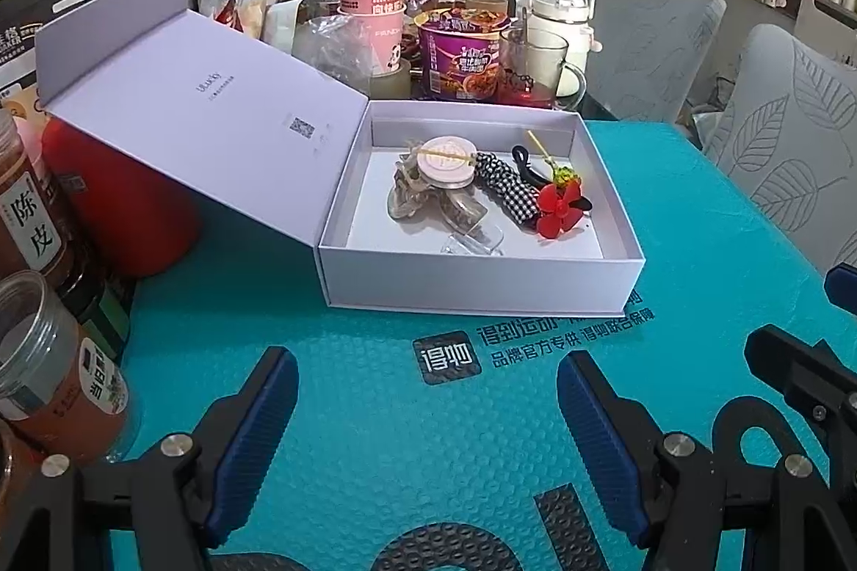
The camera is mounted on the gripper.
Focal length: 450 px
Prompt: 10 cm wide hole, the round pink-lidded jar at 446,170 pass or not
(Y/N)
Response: Y.

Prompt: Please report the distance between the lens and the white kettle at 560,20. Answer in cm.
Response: 53.8

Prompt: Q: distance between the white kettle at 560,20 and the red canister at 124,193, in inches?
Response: 21.5

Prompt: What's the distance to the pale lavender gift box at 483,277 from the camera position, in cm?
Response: 28.8

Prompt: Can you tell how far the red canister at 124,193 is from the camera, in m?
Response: 0.282

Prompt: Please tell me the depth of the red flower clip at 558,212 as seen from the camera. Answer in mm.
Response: 361

